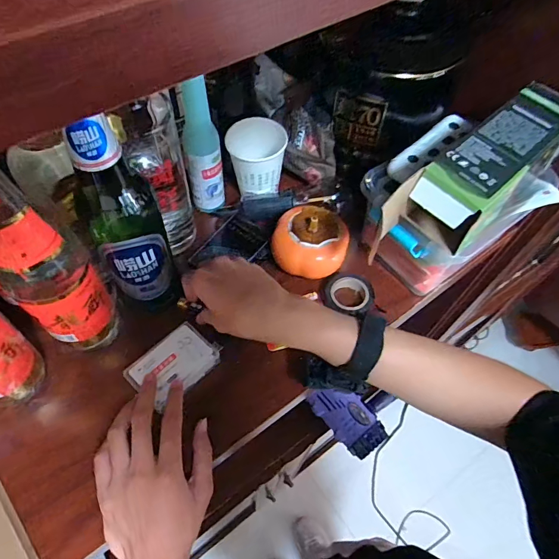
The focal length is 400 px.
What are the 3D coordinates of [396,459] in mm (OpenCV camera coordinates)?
(379, 583, 1238)

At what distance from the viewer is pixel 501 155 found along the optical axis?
37.2 centimetres

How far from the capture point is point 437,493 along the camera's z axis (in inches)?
45.61

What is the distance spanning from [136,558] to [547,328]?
1.905m

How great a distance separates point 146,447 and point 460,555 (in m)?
1.198

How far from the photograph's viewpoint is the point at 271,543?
1510mm

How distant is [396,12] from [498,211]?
0.232 metres

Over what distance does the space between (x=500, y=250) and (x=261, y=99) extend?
0.409 meters

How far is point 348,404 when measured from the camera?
721 mm

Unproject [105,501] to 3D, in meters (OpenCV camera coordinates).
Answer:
(-0.148, 0.189, 0.319)

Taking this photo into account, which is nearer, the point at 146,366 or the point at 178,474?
the point at 178,474

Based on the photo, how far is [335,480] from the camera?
145.8cm

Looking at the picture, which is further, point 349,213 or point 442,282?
point 349,213

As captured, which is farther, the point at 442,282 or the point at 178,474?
the point at 442,282

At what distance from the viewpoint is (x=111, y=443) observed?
1.104ft

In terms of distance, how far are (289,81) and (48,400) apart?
1.558ft

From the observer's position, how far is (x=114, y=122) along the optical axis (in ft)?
1.418

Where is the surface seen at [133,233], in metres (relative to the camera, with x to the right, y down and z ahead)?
(-0.129, -0.039, 0.353)

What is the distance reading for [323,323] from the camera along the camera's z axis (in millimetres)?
346

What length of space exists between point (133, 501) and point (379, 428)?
0.511m

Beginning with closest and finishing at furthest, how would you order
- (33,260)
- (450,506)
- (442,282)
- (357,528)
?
(33,260), (442,282), (450,506), (357,528)

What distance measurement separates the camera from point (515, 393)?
0.350 meters

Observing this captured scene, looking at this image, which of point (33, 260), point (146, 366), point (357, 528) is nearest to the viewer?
point (33, 260)
